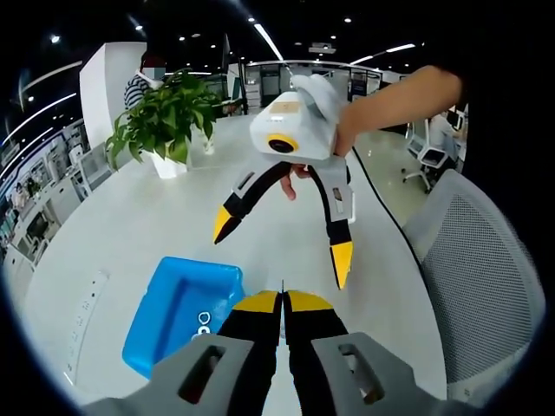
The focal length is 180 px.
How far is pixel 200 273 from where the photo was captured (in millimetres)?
217

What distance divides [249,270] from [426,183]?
2.47 m

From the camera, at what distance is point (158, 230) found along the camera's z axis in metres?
0.33

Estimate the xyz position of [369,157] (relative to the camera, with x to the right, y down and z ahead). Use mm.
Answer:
(1437, -822, 2618)

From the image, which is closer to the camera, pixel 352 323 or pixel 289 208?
pixel 352 323

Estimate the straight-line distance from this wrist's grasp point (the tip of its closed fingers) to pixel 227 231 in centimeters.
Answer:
12.8

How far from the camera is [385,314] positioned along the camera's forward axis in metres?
0.18

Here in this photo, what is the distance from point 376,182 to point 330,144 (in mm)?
2172

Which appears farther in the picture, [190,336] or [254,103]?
[254,103]

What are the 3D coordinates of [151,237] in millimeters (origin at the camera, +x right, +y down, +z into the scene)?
(-275, 61, 315)

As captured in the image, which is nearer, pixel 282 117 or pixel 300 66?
pixel 282 117

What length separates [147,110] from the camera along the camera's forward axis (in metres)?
0.36

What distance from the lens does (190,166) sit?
57.8 centimetres

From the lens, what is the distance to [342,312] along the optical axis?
19.8 cm

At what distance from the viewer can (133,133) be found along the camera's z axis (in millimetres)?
361

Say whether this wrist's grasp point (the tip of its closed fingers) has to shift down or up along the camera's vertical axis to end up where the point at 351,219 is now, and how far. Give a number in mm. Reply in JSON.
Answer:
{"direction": "up", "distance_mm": 47}

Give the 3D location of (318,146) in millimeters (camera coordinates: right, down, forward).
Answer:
(32, -52, 146)

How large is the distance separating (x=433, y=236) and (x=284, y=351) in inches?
11.62

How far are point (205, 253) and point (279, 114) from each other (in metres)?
0.25

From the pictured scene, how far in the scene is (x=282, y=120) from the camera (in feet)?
0.43

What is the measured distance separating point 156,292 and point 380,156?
10.638 feet

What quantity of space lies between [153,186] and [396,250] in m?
0.68

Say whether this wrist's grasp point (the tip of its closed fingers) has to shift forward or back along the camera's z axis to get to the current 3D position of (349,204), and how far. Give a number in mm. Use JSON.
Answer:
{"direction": "forward", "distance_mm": 54}

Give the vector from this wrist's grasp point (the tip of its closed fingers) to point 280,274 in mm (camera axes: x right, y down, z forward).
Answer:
(-4, 37, 138)

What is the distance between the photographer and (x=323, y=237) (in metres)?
0.31

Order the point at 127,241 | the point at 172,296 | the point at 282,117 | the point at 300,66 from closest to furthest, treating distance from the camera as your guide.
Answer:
the point at 282,117 → the point at 172,296 → the point at 127,241 → the point at 300,66

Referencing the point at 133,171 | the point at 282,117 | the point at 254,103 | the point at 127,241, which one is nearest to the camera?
the point at 282,117
